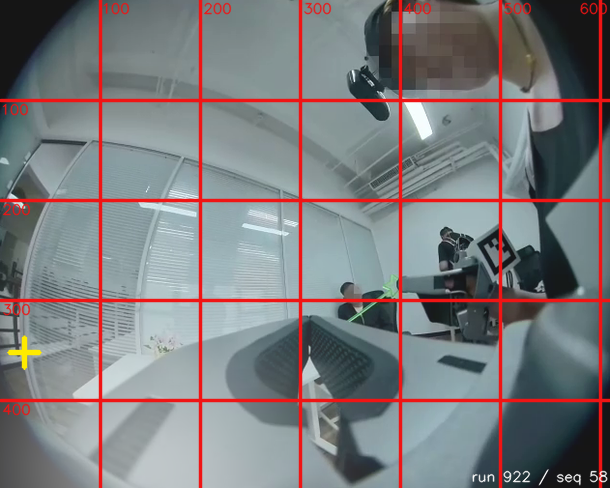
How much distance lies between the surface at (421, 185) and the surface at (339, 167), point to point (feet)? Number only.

5.0

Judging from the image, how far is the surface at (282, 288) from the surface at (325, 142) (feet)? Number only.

7.3

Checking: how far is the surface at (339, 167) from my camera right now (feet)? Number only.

8.5

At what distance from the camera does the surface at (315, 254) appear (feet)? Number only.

5.2

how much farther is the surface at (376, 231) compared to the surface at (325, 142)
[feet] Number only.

2.4

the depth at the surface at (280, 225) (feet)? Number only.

4.7

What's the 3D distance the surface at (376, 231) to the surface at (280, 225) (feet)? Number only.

7.1

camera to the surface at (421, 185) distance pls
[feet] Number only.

6.5

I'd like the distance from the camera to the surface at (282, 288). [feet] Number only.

4.0

